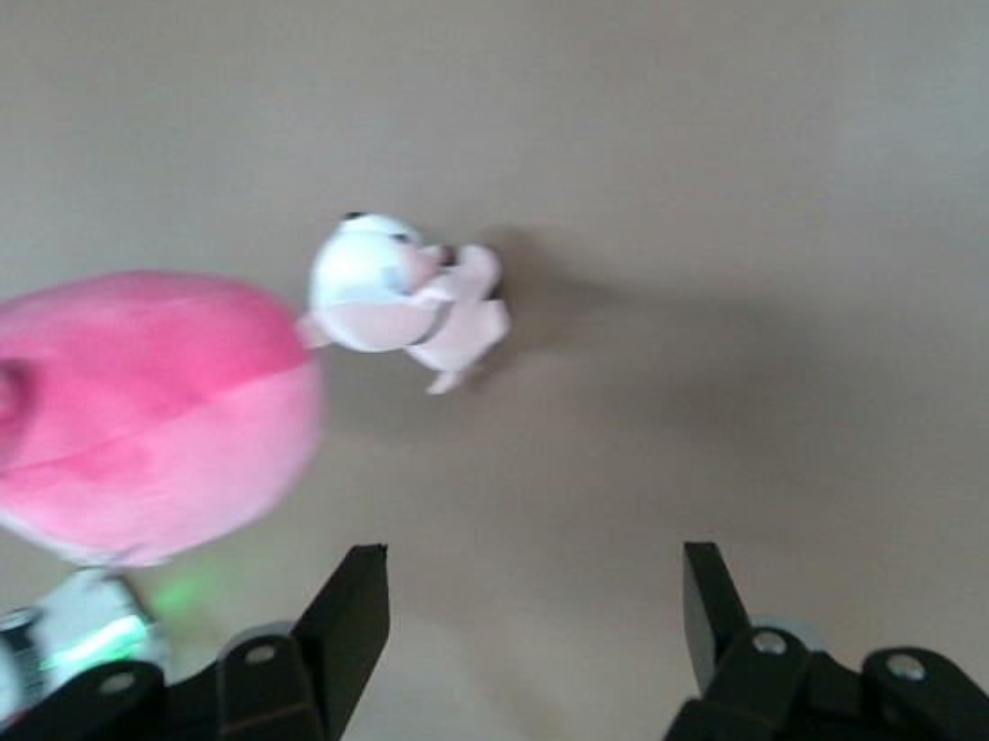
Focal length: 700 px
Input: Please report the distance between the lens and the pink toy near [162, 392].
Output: 28.5 cm
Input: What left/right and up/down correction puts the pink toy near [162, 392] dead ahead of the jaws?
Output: Left by 16.0 cm and up by 1.4 cm
